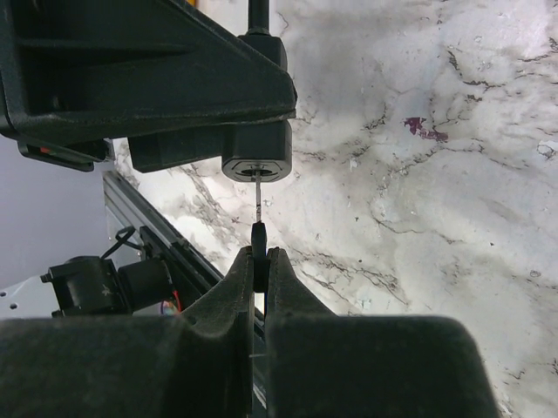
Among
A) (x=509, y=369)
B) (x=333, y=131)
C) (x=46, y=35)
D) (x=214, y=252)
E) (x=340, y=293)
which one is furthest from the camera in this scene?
(x=214, y=252)

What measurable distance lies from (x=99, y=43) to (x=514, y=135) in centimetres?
16.6

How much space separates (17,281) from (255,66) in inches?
28.88

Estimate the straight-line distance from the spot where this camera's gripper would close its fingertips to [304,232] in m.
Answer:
0.118

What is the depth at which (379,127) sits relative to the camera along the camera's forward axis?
0.199m

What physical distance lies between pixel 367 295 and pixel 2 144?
0.604 m

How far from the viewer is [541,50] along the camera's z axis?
13.8 centimetres

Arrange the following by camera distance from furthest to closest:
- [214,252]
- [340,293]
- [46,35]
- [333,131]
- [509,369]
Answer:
[214,252]
[340,293]
[333,131]
[509,369]
[46,35]

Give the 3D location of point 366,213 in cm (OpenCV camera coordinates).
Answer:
(5.4, 0.1, 21.8)

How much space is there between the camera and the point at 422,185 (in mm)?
187

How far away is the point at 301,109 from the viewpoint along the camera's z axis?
0.242 meters

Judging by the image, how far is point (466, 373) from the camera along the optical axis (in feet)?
0.098

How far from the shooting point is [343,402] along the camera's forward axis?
1.13 inches

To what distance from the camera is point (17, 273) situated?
24.69 inches

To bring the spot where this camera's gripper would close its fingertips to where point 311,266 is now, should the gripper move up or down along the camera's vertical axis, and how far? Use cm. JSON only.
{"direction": "down", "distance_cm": 2.4}

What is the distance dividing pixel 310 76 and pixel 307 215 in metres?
0.099

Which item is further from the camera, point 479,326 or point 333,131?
point 333,131

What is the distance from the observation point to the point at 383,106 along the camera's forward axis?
0.195 m

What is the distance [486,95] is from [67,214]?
70.1cm

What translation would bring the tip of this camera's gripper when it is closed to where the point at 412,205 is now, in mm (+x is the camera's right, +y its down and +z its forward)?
(80, -23, 44)

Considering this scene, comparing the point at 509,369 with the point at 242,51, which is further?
the point at 509,369

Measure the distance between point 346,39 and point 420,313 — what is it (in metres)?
0.170

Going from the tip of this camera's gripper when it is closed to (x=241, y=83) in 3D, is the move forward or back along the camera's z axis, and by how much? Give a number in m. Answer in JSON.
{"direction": "back", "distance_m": 0.035}

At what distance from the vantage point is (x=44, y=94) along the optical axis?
96mm

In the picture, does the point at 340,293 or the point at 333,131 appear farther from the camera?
the point at 340,293

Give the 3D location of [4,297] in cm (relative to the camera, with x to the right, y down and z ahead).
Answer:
(-28.2, 8.8, 34.4)

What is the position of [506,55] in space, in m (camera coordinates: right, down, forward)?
(0.098, -0.068, 0.146)
